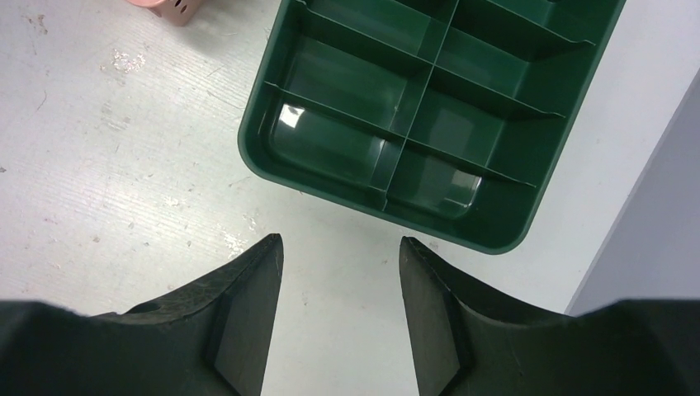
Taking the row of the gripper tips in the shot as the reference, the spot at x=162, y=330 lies below it.
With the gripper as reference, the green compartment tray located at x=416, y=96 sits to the right.
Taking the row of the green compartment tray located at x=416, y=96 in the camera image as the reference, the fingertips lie below it.
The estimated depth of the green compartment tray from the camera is 29.1 centimeters.
